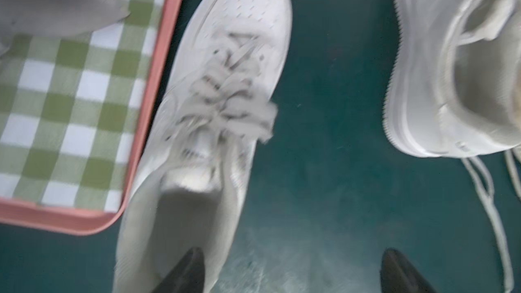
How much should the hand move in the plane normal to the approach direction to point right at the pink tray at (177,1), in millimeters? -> 114 millimeters left, then 58 millimeters up
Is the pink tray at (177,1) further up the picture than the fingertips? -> yes
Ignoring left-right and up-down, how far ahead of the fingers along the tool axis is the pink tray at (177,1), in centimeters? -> 22.3 centimeters
